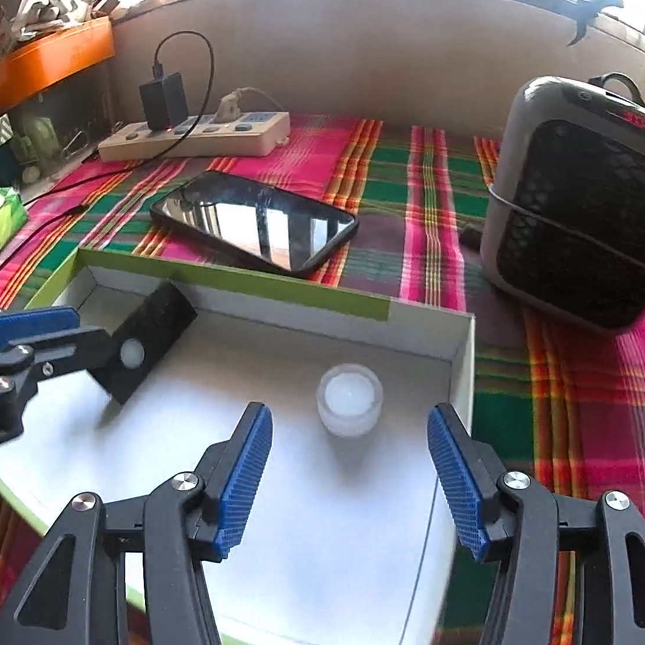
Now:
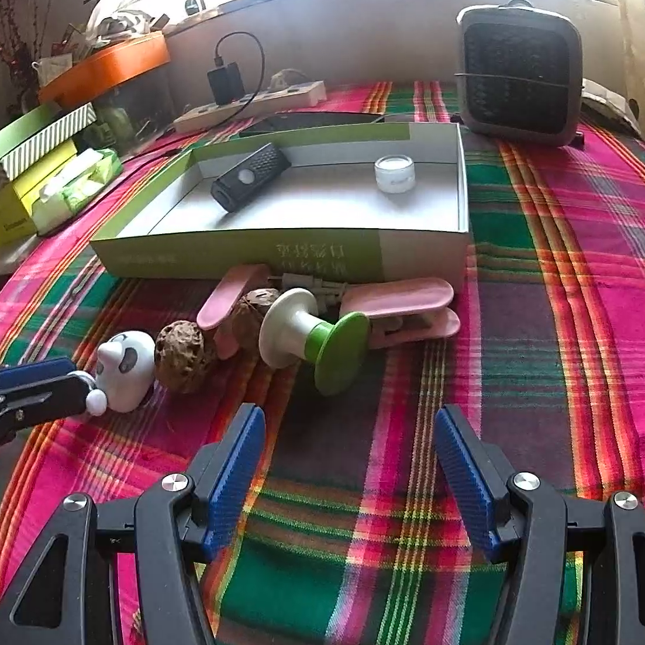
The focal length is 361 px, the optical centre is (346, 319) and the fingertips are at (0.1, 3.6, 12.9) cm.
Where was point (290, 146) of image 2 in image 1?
[201, 285]
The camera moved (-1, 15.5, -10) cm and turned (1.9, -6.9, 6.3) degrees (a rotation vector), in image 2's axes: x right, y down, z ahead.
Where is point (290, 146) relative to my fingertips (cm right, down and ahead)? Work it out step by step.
In image 1: (201, 285)
Lens distortion: too large to triangulate
Depth by eye: about 27.5 cm
Right of the camera: about -4.7 cm
Down from the camera: about -14.5 cm
Offset = (right, down, depth) - fingertips = (-4.7, -14.5, 27.5) - (0.1, 3.6, 12.9) = (-4.8, -18.1, 14.6) cm
Between the fingers? no
